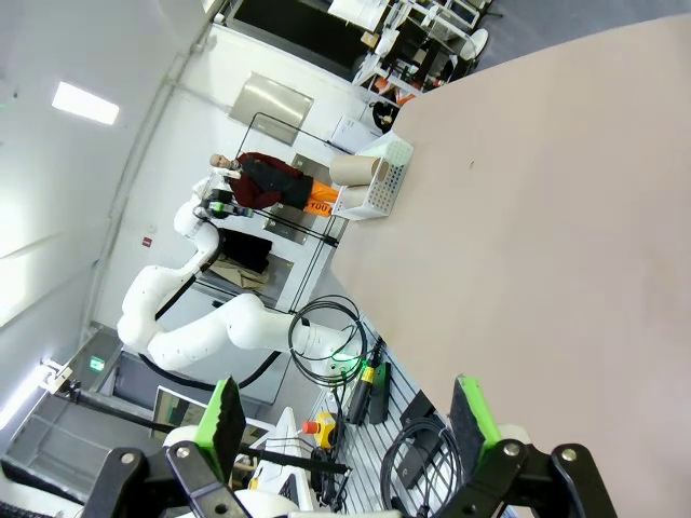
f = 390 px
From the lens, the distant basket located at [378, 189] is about 91.5 cm away.
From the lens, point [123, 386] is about 439.5 cm away.
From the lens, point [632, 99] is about 33.8 cm away.
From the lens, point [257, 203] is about 377.3 cm away.
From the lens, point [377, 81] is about 324.5 cm away.
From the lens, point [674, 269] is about 25.4 cm away.
